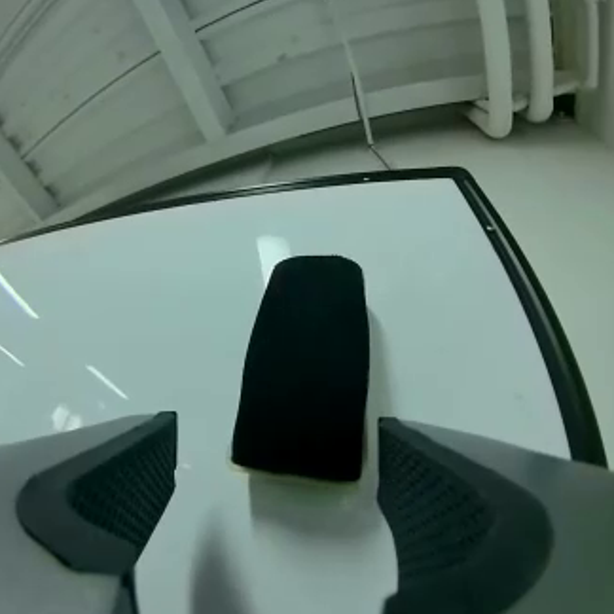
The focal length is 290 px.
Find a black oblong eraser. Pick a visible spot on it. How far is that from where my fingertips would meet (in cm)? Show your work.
Where the fingertips would meet: pixel (255, 408), depth: about 10.7 cm
Black oblong eraser: pixel (307, 349), depth: about 12.7 cm
Forward = object depth - fingertip depth = 12.7 - 10.7 = 2.0 cm
Right of the fingertips: about 2.3 cm
Down from the fingertips: about -1.8 cm
Distance = sqrt(forward^2 + right^2 + down^2) = sqrt(2.0^2 + 2.3^2 + (-1.8)^2) = 3.5 cm
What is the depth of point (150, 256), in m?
0.224
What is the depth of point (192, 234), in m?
0.285
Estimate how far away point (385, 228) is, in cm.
22.4
